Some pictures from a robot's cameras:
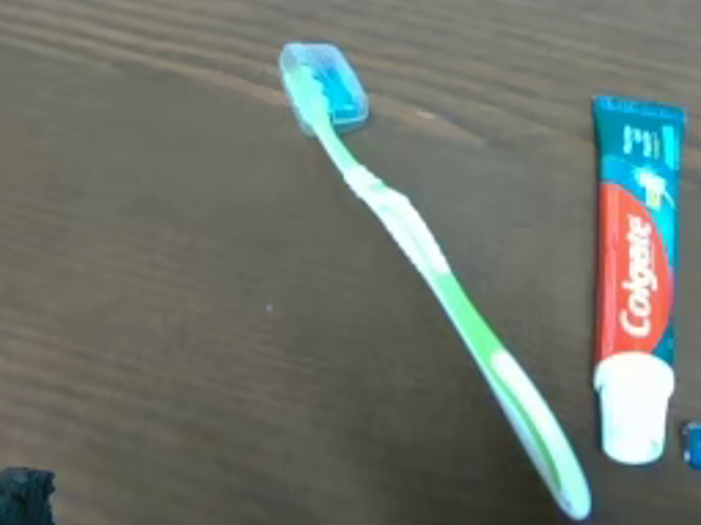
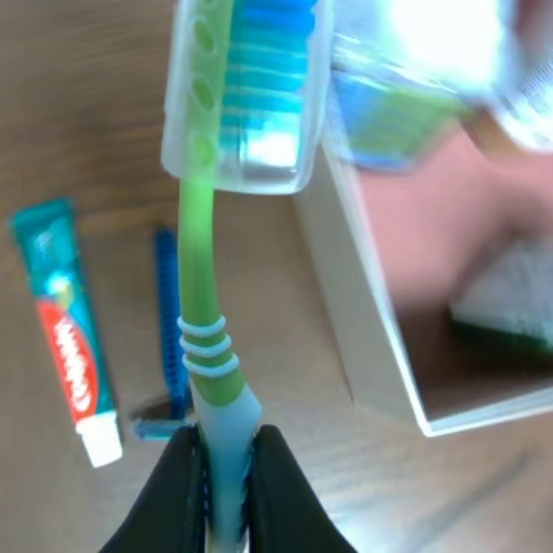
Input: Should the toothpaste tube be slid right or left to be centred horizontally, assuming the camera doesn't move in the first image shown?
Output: Left
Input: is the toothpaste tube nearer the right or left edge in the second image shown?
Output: Left
